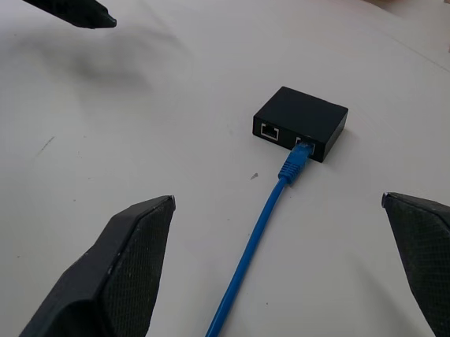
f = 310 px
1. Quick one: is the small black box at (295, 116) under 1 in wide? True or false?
false
